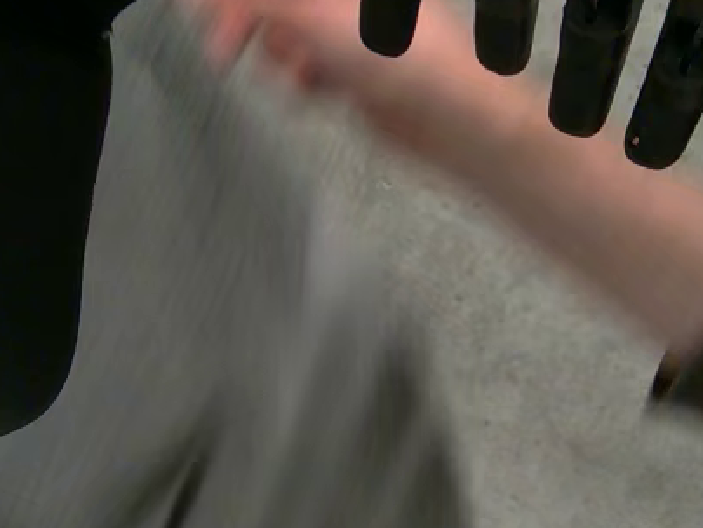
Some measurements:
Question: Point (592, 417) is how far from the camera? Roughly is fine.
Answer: roughly 0.63 m

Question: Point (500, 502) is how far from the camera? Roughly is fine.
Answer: roughly 0.66 m

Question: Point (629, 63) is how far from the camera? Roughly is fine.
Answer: roughly 0.62 m

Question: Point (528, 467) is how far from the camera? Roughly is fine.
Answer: roughly 0.65 m

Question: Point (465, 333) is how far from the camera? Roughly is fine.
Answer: roughly 0.67 m

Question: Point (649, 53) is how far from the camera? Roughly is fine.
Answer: roughly 0.61 m

